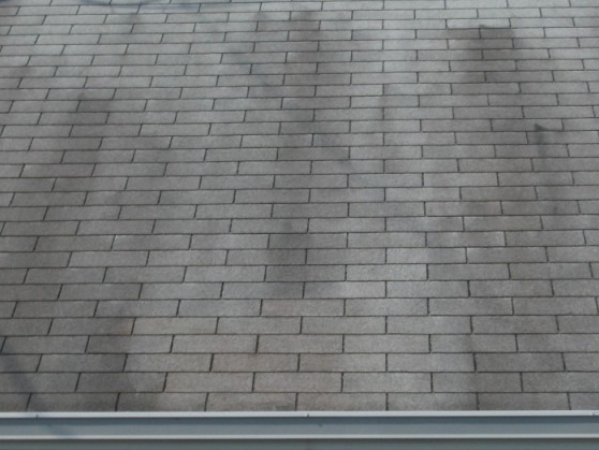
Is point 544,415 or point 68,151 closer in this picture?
point 544,415

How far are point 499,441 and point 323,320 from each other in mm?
948

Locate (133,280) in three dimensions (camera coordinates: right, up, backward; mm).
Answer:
(-765, -257, -5427)

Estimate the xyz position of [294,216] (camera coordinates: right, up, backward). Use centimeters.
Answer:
(-2, 4, -581)

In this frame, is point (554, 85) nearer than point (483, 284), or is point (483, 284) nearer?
point (483, 284)

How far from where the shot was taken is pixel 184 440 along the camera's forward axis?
4753 millimetres

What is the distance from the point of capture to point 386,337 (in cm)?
510

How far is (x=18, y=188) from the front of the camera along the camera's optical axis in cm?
603

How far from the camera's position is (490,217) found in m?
5.79

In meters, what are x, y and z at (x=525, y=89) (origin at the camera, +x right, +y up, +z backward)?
(1.27, 0.76, -6.77)

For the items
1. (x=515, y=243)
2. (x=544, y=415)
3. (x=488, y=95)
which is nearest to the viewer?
(x=544, y=415)

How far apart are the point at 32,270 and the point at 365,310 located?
157 centimetres

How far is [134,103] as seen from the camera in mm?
6702

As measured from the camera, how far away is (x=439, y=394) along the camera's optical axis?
4830 mm

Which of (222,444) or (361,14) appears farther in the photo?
(361,14)

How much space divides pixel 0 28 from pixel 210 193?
2294 millimetres

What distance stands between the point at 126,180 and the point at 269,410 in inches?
71.8

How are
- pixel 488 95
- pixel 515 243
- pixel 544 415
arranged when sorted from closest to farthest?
pixel 544 415, pixel 515 243, pixel 488 95

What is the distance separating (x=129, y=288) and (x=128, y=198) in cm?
71

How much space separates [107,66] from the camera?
23.1ft

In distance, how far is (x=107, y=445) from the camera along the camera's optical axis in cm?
478

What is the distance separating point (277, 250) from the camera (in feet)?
18.3

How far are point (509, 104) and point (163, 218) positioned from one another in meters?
2.10
